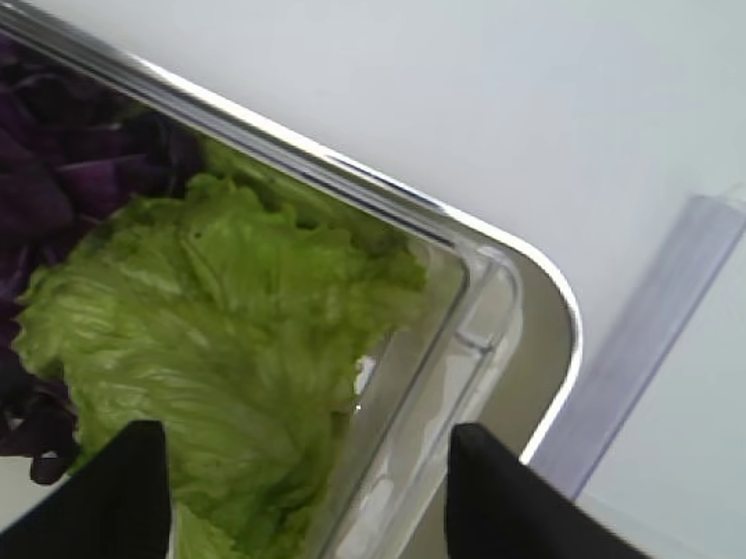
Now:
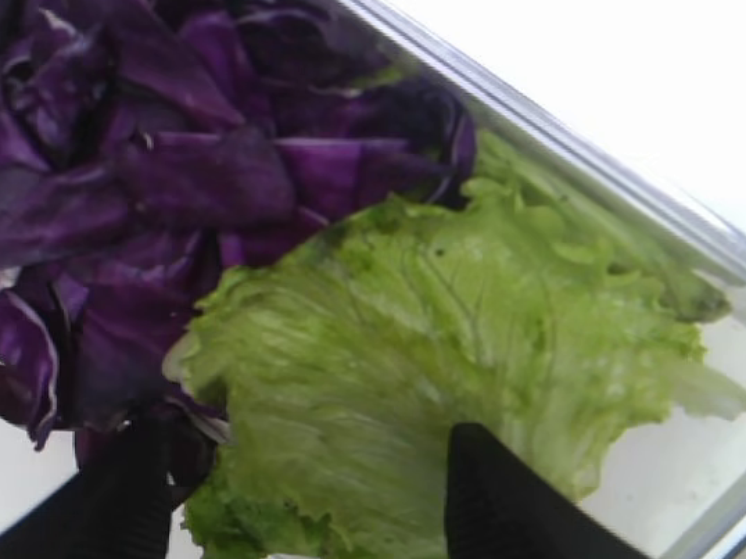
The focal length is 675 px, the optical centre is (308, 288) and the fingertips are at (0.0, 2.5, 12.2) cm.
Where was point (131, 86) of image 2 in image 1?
out of view
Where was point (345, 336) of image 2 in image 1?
[132, 306]
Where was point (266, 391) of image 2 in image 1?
[88, 361]
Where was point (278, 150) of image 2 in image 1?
[54, 175]
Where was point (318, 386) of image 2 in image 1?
[125, 350]
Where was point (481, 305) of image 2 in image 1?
[227, 268]
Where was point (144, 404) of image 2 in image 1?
[16, 395]
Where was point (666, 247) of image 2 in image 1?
[351, 205]
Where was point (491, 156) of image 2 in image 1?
[215, 157]
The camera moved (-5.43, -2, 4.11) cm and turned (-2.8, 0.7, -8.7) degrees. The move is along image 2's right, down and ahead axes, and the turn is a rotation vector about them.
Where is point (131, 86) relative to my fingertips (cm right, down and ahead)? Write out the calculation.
Same point in image 1: out of view, so can't triangulate
Depth by eye ≈ 13.6 cm
Right of the camera = (x − centre x) × depth ÷ focal length = (131 − 308) × 13.6 ÷ 675 = -3.6 cm
Down from the camera = (y − centre y) × depth ÷ focal length = (86 − 288) × 13.6 ÷ 675 = -4.1 cm
Offset = (right, down, depth) − fingertips = (-3.6, -4.1, 13.6) − (0.0, 2.5, 12.2) = (-3.6, -6.6, 1.4) cm
Between the fingers? no
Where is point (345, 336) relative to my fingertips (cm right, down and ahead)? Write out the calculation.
Same point in image 1: (132, 306)
Lens distortion: small
With the camera's turn undone = (132, 306) rotated by (2.8, -0.7, 8.7) degrees = (125, 246)
Disparity in x = 125 − 345 = -220 px
Pixels from centre = 125 − 308 = -183 px
Depth = (focal length × move right − pixels from centre × move ahead) ÷ disparity = (675 × (-5.43) − (-183) × 4.11) ÷ (-220) = (-3665.25 − (-752.13)) ÷ (-220) = -2913.12 ÷ (-220) = 13.2 cm
Right of the camera = (x − centre x) × depth ÷ focal length = (345 − 308) × 13.2 ÷ 675 = 0.7 cm
Down from the camera = (y − centre y) × depth ÷ focal length = (336 − 288) × 13.2 ÷ 675 = 0.9 cm
Offset = (right, down, depth) − fingertips = (0.7, 0.9, 13.2) − (0.0, 2.5, 12.2) = (0.7, -1.6, 1.0) cm
Between the fingers? no
